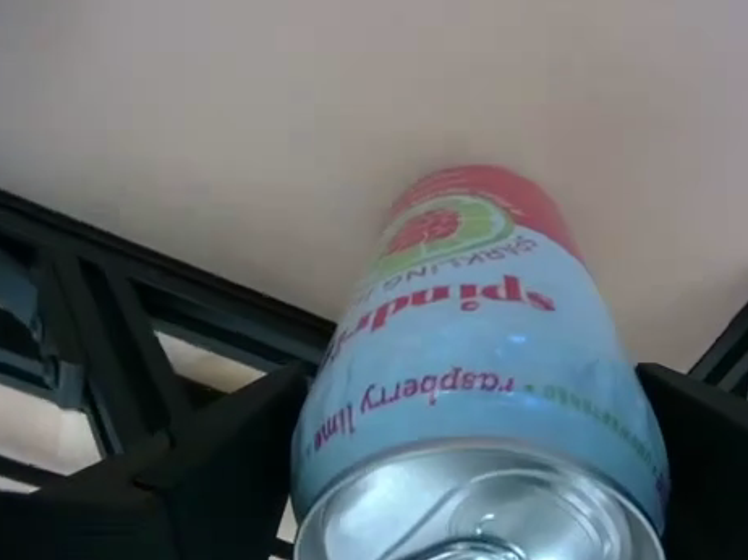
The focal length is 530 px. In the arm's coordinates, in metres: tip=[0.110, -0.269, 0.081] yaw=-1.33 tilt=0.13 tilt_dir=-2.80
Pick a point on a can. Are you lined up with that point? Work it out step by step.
Can: at (480, 475)
Spot straight below the gripper: (470, 388)
Error right in the picture ≈ -0.003 m
Error up in the picture ≈ 0.013 m (measured parallel to the ground, though from here the point appears below the landing spot)
Picture right, in the arm's axes = (cos(yaw), sin(yaw)) = (cos(-1.33), sin(-1.33)) = (0.238, -0.971)
Picture up, in the arm's axes = (-sin(yaw), cos(yaw)) = (0.971, 0.238)
Move = error right · picture right + error up · picture up = -0.003 · (0.238, -0.971) + 0.013 · (0.971, 0.238) = (0.012, 0.006) m
Goal = tip + move = (0.110, -0.269) + (0.012, 0.006) = (0.122, -0.263) m
Distance to move = √(0.012² + 0.006²) = 0.013 m
Lined up (within 0.02 m)? 0.013 < 0.02, so yes
